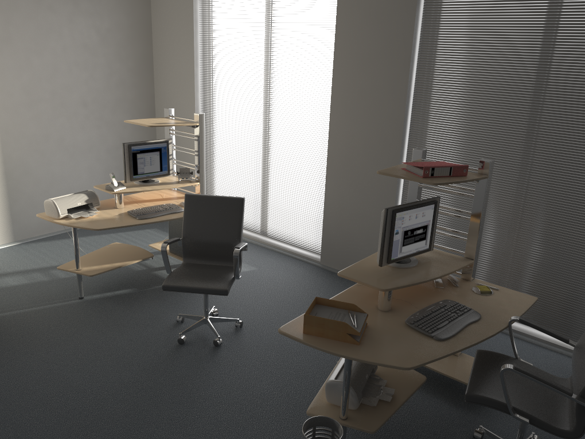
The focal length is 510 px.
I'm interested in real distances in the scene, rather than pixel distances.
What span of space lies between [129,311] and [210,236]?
103 centimetres

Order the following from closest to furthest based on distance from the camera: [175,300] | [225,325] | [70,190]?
[225,325]
[175,300]
[70,190]

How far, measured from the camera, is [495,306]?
3134mm

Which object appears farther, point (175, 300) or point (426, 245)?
point (175, 300)

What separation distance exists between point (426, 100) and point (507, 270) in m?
1.58

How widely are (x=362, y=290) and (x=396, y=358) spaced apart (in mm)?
763

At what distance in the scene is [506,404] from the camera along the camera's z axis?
255 cm

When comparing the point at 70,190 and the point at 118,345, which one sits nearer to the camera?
the point at 118,345

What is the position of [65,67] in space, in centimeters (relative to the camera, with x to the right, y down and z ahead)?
(-253, -169, 566)

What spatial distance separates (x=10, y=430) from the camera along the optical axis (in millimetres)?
2975

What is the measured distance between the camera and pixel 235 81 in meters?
5.92

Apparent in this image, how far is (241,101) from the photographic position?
5.92 metres

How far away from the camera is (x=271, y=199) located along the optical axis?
578 cm

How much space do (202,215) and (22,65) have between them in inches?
114

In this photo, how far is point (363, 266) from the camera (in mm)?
3242

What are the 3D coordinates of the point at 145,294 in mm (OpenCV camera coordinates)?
(-1348, 688, 4658)

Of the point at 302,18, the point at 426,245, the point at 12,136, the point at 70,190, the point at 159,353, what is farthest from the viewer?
the point at 70,190

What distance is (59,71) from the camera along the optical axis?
562 centimetres

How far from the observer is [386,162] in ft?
15.3

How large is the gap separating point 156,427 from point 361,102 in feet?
10.5

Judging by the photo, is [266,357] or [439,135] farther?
[439,135]

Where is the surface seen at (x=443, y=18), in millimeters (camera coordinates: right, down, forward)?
(1222, -1634, 4128)

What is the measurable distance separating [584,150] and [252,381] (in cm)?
289
